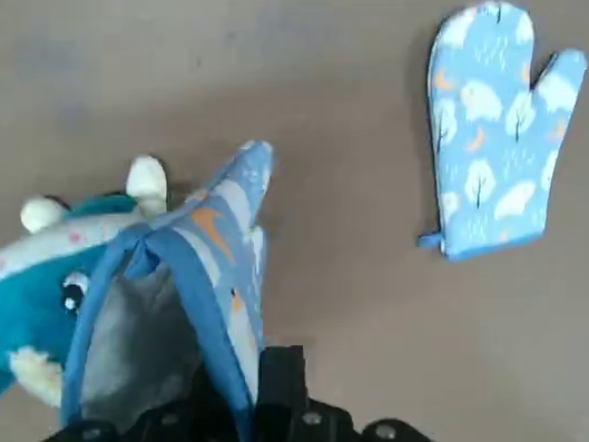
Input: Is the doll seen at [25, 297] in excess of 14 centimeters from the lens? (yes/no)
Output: yes
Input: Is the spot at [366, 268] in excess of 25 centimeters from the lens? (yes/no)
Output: yes
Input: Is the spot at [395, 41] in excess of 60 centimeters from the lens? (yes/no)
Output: no
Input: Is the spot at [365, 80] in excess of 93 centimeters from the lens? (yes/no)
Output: no
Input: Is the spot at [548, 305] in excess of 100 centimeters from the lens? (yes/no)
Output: no
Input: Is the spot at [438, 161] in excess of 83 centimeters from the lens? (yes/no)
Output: no
